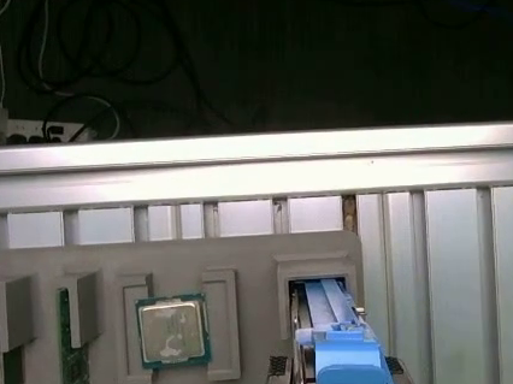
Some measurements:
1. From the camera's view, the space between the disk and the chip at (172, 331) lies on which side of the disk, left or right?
left
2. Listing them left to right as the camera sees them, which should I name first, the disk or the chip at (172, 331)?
the chip
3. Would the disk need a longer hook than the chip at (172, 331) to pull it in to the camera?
no
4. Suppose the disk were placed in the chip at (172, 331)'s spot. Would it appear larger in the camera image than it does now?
no
